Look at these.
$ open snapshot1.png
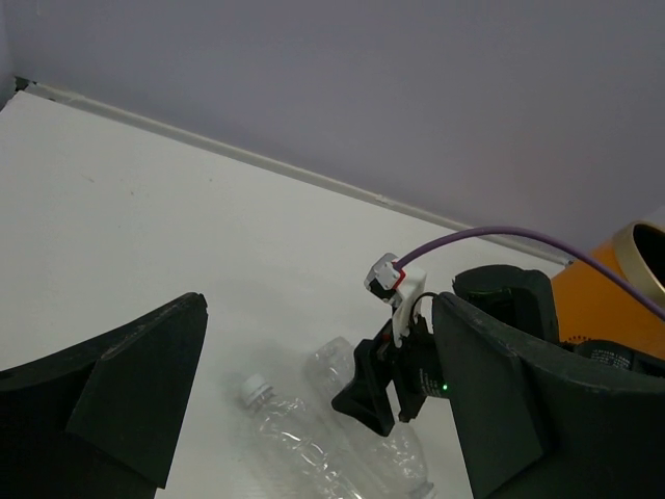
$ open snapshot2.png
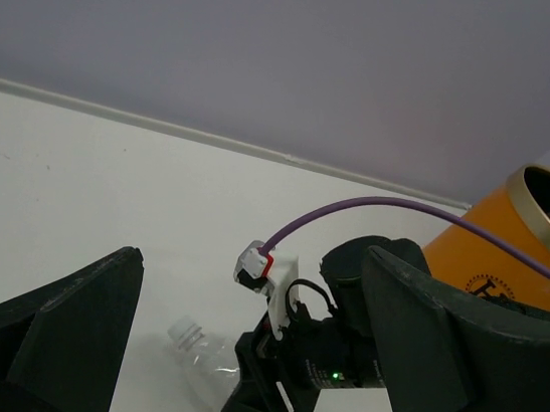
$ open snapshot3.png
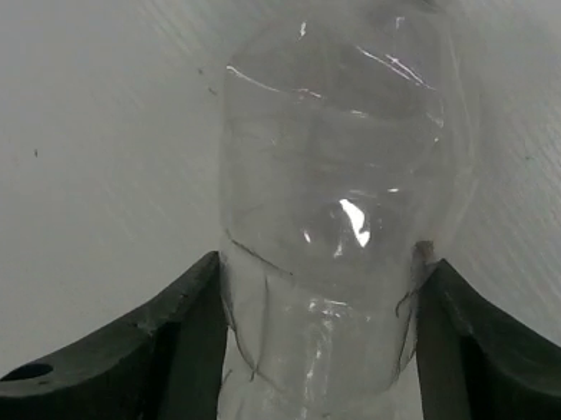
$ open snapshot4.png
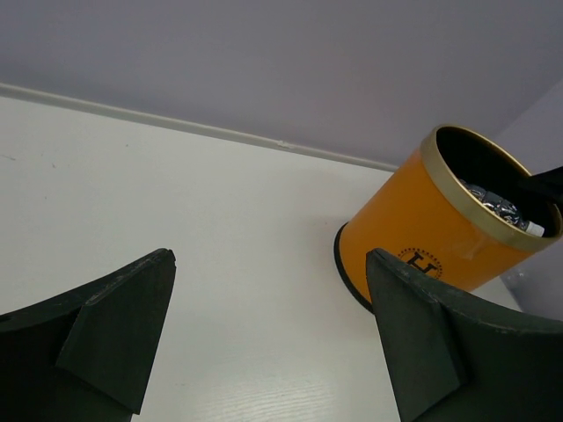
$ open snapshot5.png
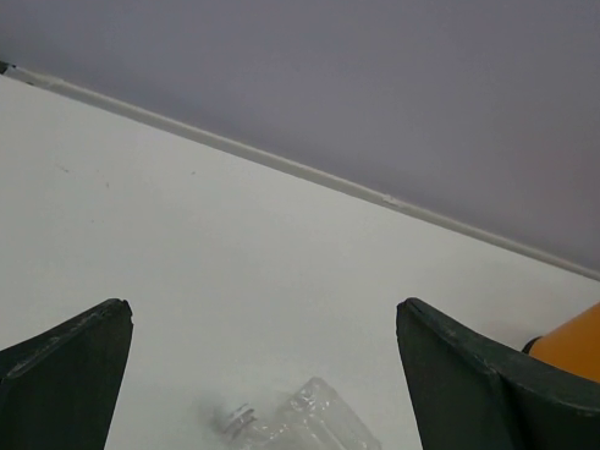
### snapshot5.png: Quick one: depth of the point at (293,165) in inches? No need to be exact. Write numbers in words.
Twenty-nine inches.

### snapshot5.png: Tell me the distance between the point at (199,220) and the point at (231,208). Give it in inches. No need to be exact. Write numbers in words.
Two inches.

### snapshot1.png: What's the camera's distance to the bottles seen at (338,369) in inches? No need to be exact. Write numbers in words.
Twenty inches.

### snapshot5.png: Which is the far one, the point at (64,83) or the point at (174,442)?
The point at (64,83).

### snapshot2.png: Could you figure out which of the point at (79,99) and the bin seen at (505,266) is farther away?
The point at (79,99).

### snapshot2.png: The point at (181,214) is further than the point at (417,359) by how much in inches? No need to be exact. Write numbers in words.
Nineteen inches.

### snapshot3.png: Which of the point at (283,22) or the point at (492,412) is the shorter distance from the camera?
The point at (492,412).

